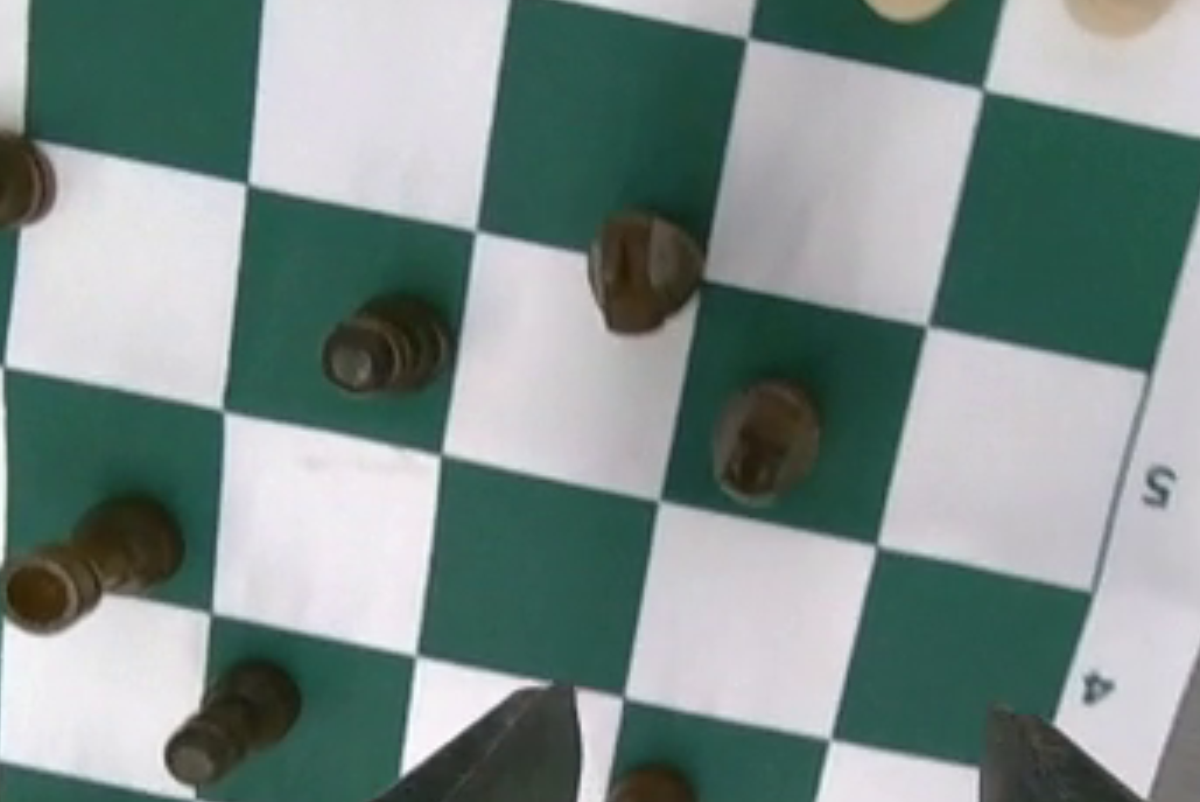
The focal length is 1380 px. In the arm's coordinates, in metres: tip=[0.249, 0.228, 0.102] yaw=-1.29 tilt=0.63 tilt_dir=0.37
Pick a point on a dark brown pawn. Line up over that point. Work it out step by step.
Dark brown pawn: at (127, 548)
Going straight down, the gripper lands at: (809, 557)
Offset right in the image ≈ -0.111 m
Offset up in the image ≈ 0.003 m
Image right, in the arm's axes = (cos(yaw), sin(yaw)) = (cos(-1.29), sin(-1.29)) = (0.277, -0.961)
Image up, in the arm's axes = (-sin(yaw), cos(yaw)) = (0.961, 0.277)
Move = offset right · image right + offset up · image up = -0.111 · (0.277, -0.961) + 0.003 · (0.961, 0.277) = (-0.028, 0.108) m
Target = tip + move = (0.249, 0.228) + (-0.028, 0.108) = (0.221, 0.336) m
Distance to move = √((-0.028)² + 0.108²) = 0.112 m
Already lined up (within 0.02 m)? 0.112 ≥ 0.02, so no
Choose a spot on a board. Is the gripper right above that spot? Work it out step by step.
Board: at (313, 85)
Going straight down, the gripper lands at: (809, 557)
Offset right in the image ≈ -0.077 m
Offset up in the image ≈ 0.075 m
Image right, in the arm's axes = (cos(yaw), sin(yaw)) = (cos(-1.29), sin(-1.29)) = (0.277, -0.961)
Image up, in the arm's axes = (-sin(yaw), cos(yaw)) = (0.961, 0.277)
Move = offset right · image right + offset up · image up = -0.077 · (0.277, -0.961) + 0.075 · (0.961, 0.277) = (0.051, 0.095) m
Target = tip + move = (0.249, 0.228) + (0.051, 0.095) = (0.300, 0.323) m
Distance to move = √(0.051² + 0.095²) = 0.108 m
Lined up (within 0.02 m)? 0.108 ≥ 0.02, so no
